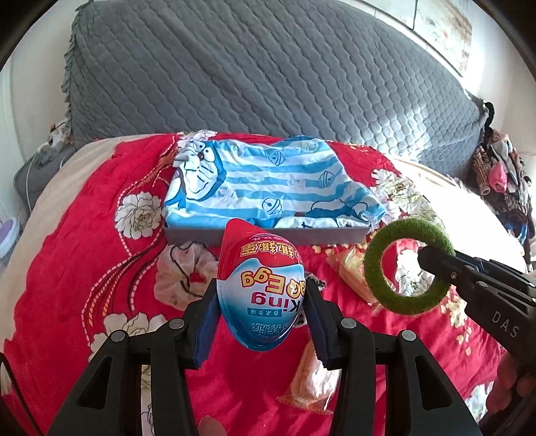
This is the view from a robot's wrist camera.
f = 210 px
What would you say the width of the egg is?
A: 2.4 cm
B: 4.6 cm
B
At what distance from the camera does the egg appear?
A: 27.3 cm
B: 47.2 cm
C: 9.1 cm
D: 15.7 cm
C
